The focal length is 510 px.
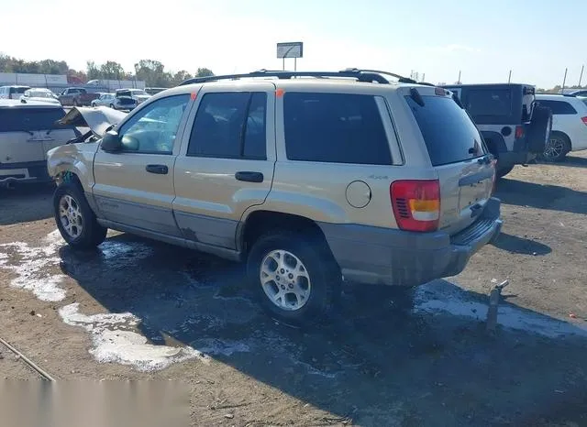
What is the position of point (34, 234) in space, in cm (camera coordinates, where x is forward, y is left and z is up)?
(697, 354, -28)

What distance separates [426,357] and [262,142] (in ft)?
6.93

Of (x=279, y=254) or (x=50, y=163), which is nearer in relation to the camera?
(x=279, y=254)

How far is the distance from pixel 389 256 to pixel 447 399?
40.0 inches

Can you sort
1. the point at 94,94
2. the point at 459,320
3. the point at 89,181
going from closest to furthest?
the point at 459,320 → the point at 89,181 → the point at 94,94

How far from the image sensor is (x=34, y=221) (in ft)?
25.0

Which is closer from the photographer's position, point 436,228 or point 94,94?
point 436,228

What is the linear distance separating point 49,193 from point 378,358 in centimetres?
793

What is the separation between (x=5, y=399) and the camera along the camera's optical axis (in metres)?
3.26

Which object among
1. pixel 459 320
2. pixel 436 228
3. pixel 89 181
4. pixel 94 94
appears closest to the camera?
pixel 436 228

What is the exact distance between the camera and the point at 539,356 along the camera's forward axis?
387 centimetres

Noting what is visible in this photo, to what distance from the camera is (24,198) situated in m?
9.16

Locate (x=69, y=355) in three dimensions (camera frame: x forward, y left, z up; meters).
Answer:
(3.79, 1.66, -1.05)

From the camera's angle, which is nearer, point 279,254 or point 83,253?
point 279,254

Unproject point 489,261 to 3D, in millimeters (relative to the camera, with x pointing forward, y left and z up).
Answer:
(6047, -2321, -571)

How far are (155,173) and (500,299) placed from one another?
11.6 feet

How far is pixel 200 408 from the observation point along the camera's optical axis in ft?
10.5

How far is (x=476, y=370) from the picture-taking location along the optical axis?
3.63m

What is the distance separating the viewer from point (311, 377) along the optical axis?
11.6 feet

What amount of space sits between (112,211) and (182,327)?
1.89 m

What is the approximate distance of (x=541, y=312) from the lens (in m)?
4.68

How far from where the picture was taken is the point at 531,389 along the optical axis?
3410mm

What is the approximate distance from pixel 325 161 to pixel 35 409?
254cm
